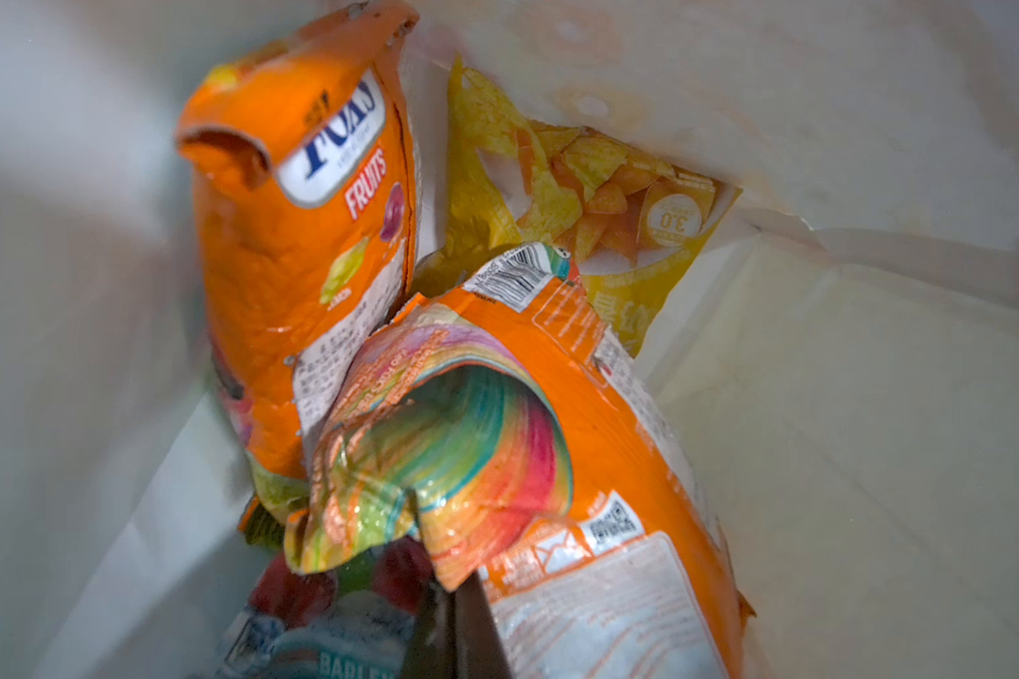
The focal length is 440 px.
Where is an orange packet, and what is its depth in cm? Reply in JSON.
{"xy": [293, 132], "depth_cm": 7.6}
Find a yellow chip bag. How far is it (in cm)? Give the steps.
Position in the image: (561, 186)
Endpoints: (448, 178), (674, 285)
Size in the image = sqrt((674 - 448)**2 + (285 - 178)**2) = 250 px
Physical size ~ 10.1 cm
Depth = focal length * physical size / size in the image = 440 * 10.1 / 250 = 17.8 cm
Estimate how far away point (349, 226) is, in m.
0.09
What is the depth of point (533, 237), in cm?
17.3
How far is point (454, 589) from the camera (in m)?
0.08
